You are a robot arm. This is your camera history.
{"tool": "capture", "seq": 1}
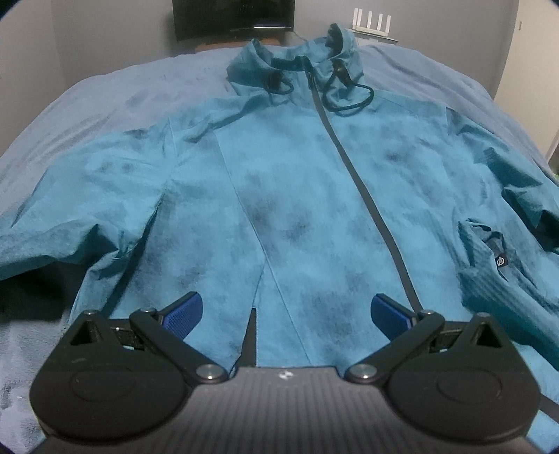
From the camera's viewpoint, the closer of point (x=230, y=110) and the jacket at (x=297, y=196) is the jacket at (x=297, y=196).
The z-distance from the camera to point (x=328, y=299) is 27.0 centimeters.
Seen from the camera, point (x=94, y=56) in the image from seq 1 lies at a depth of 136.2 centimeters.
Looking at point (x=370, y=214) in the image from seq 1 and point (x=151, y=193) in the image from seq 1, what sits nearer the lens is point (x=151, y=193) in the image from seq 1.
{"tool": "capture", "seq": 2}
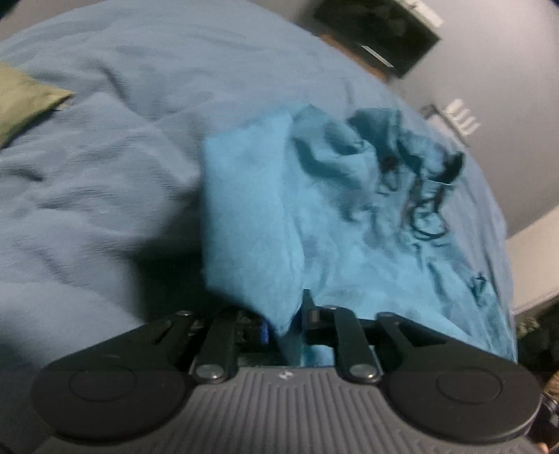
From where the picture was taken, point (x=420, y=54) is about 141.0 centimeters away.
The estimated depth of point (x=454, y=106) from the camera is 165.0 centimeters.
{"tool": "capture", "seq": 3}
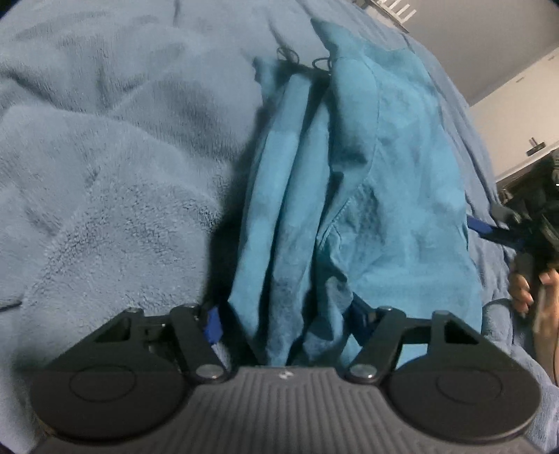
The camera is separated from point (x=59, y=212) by 11.9 centimeters.
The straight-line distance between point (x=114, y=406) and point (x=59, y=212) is 14.0 centimeters.
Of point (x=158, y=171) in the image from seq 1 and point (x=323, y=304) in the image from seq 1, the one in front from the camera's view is point (x=323, y=304) in the image from seq 1.
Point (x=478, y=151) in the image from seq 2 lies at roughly 181.4 centimeters from the camera.
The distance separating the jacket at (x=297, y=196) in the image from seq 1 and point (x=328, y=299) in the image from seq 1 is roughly 15.8 centimeters.
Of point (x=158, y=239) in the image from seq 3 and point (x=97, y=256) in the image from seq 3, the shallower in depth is point (x=97, y=256) in the image from seq 3.
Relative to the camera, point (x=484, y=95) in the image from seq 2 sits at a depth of 145.5 centimeters.
